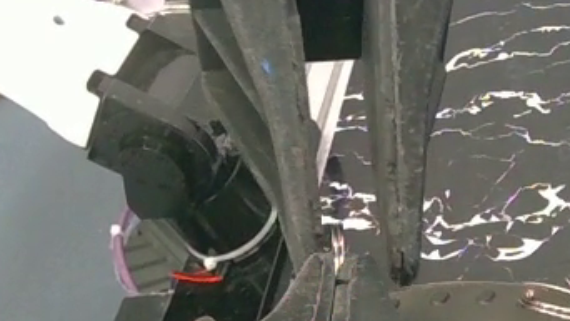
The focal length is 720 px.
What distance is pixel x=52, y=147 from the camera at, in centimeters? 68.2
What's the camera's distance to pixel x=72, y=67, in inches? 15.0
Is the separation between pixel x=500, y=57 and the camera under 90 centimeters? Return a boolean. true
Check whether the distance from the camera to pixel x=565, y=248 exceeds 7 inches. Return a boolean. true
